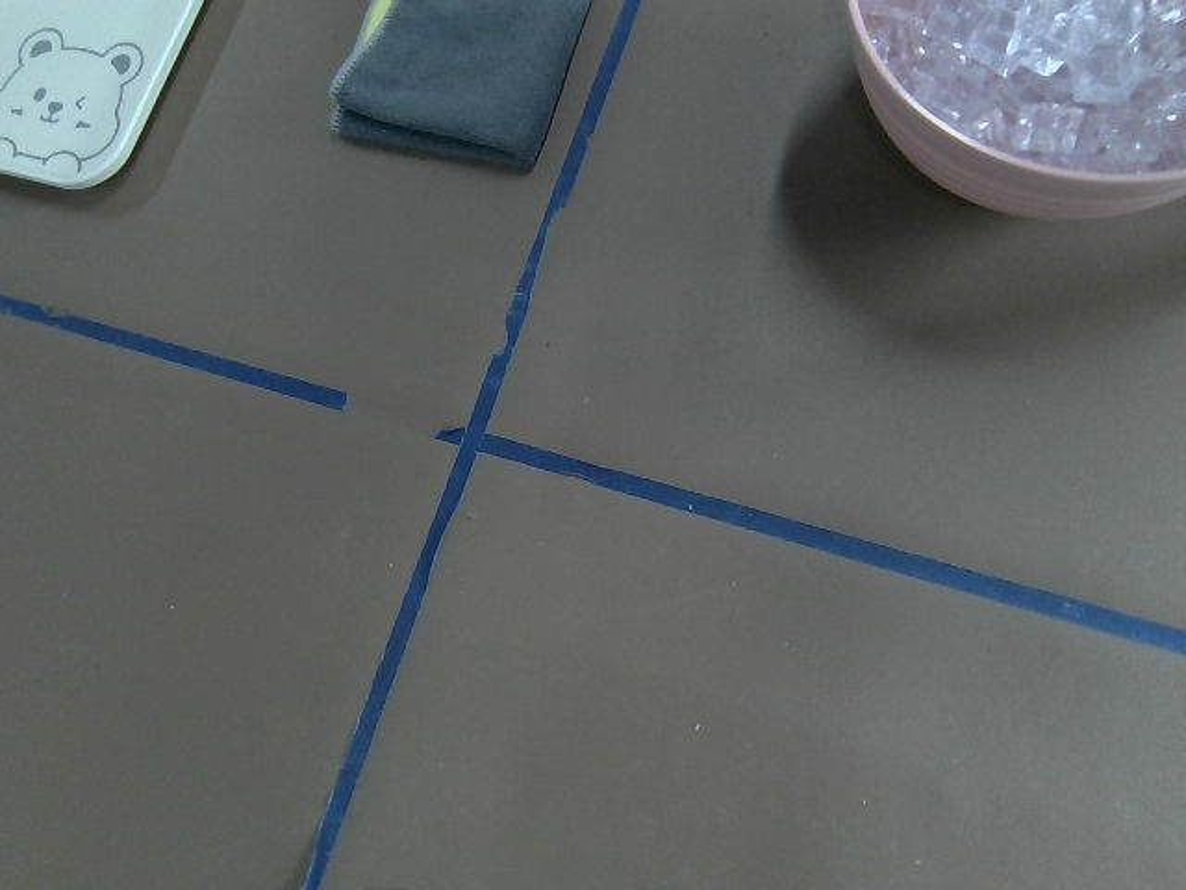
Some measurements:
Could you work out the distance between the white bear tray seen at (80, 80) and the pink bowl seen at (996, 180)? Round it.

About 20 in, straight-line.

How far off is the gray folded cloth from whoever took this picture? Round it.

18 in, roughly.

